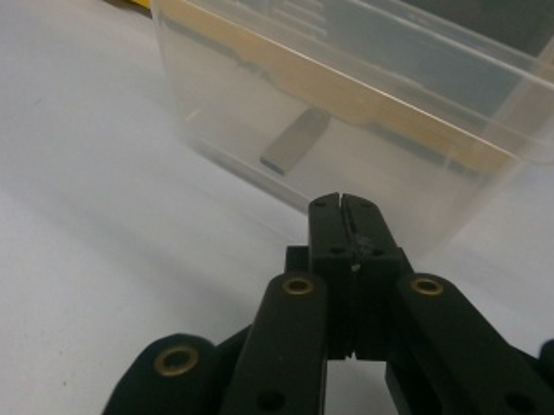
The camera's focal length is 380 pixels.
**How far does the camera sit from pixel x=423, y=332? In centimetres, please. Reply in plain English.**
The distance from the camera to pixel x=423, y=332 is 6 cm.

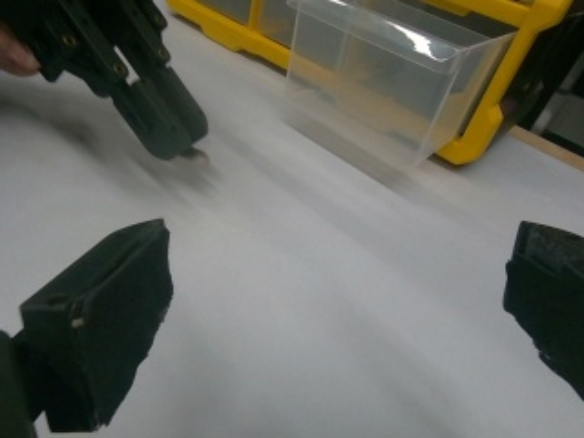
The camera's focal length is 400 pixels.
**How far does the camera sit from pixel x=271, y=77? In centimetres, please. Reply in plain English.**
The distance from the camera to pixel x=271, y=77 is 39 cm.

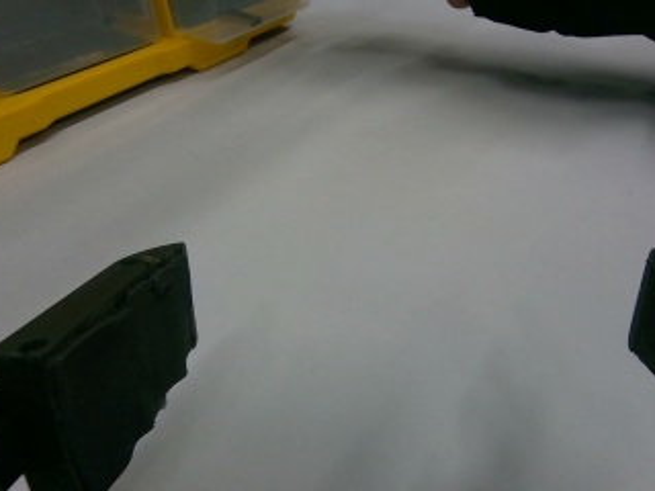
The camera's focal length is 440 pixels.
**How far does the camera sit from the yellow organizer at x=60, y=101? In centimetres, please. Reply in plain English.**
The distance from the camera to the yellow organizer at x=60, y=101 is 27 cm.

